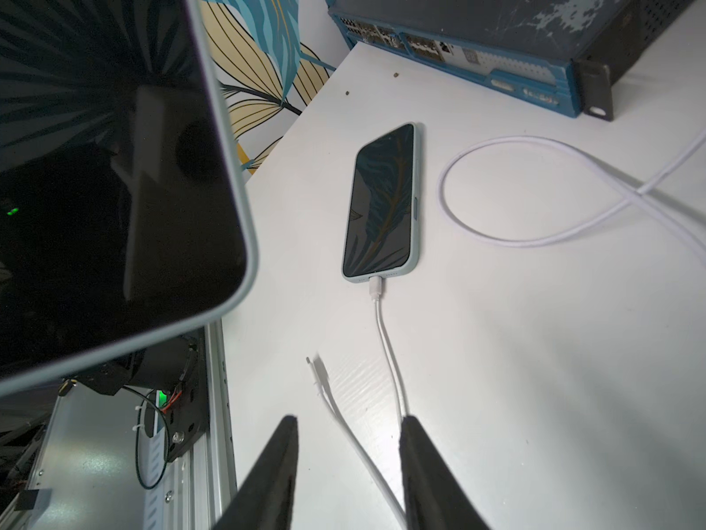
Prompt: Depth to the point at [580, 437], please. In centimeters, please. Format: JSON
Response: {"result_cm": 14}

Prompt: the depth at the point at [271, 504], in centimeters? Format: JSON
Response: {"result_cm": 6}

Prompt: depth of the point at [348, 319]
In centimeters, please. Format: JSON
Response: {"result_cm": 26}

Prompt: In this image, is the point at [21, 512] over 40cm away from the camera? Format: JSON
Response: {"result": true}

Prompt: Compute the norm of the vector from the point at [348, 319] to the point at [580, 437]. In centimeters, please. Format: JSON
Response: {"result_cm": 16}

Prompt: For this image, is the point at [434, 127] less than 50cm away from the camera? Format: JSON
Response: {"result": true}

